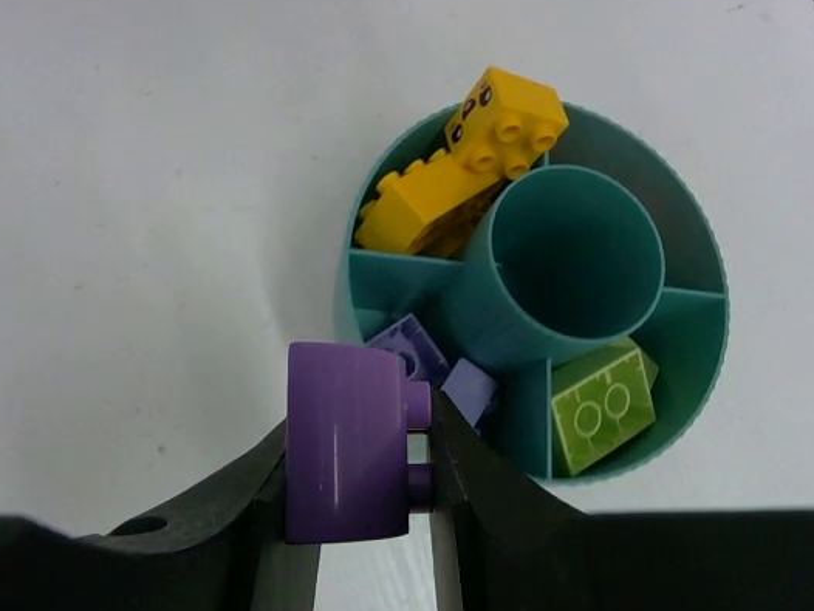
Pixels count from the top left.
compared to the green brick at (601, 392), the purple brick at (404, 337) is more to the left in this shot.
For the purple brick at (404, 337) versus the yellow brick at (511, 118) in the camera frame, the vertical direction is down.
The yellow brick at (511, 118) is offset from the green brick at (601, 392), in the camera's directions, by 0.04 m to the left, 0.10 m up and 0.01 m back.
